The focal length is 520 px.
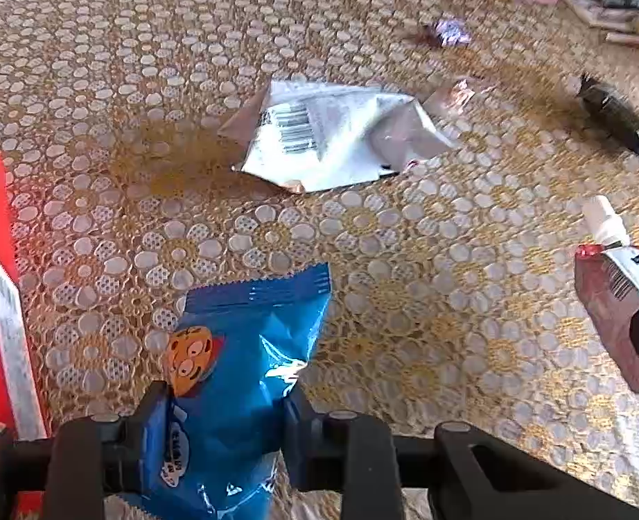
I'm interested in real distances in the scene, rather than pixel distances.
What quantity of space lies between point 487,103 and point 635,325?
22.4cm

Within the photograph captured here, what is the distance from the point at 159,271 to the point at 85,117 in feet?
0.424

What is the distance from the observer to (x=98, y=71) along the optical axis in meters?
0.323

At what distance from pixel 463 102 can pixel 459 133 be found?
0.93 inches

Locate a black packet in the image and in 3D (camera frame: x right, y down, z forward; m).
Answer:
(617,121), at (0.231, -0.102, 0.338)

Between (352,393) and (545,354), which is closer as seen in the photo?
(352,393)

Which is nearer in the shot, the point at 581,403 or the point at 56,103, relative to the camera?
the point at 581,403

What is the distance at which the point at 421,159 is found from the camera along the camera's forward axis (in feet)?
0.950

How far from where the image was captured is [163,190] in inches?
10.80

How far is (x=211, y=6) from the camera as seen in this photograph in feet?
1.236

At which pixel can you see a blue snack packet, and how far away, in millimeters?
[238, 359], 135 millimeters

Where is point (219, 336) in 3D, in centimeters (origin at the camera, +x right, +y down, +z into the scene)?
(-2.8, 2.1, 14.1)

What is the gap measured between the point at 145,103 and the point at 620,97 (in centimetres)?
35.6

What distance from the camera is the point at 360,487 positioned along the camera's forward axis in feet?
0.255

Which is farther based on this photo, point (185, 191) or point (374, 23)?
point (374, 23)

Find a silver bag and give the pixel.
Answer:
[333, 132]

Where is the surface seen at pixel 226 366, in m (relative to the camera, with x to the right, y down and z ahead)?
(-0.024, 0.028, 0.134)

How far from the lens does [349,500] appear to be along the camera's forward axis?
0.073m

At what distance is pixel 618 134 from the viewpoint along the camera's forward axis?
342 mm

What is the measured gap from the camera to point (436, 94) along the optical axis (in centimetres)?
33.2

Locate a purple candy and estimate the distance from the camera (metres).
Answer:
[446, 32], 0.376 metres

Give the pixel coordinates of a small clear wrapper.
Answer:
(454,94)
